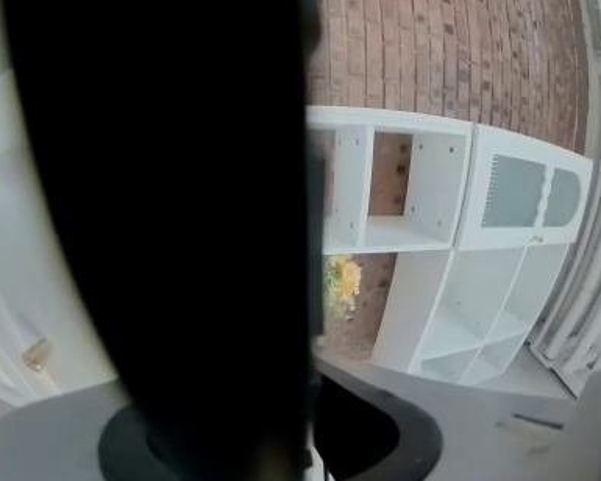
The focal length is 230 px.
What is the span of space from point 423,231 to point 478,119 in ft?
1.857

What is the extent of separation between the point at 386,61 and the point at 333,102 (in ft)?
0.749

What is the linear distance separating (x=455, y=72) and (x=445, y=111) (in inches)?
5.98

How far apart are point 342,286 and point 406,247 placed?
0.586 feet

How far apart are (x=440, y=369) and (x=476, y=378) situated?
0.194 metres

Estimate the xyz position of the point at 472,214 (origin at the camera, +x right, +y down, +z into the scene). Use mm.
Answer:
(410, -61, 501)

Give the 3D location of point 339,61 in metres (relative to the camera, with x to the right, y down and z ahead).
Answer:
(0.130, -0.542, 0.616)

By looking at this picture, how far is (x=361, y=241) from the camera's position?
1.657 ft

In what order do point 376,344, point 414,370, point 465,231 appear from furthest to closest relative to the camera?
point 376,344 > point 414,370 > point 465,231

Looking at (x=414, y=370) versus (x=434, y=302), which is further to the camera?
(x=414, y=370)

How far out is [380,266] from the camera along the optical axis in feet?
3.044

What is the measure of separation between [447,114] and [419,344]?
0.780 metres

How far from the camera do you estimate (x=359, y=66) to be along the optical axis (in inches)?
24.69

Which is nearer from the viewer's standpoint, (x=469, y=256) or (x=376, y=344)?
(x=469, y=256)

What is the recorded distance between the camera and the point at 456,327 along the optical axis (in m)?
0.816

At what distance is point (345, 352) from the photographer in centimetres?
111.9

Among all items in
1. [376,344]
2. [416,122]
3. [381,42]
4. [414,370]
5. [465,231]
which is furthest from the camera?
[376,344]

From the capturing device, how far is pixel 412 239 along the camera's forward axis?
55.7 centimetres

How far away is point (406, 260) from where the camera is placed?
0.764 m

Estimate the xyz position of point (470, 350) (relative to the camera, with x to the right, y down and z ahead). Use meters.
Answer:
(0.690, 0.434, 0.796)

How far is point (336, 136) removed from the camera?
0.605 m

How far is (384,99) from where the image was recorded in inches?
26.61

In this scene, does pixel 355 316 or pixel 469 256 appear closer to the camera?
pixel 469 256
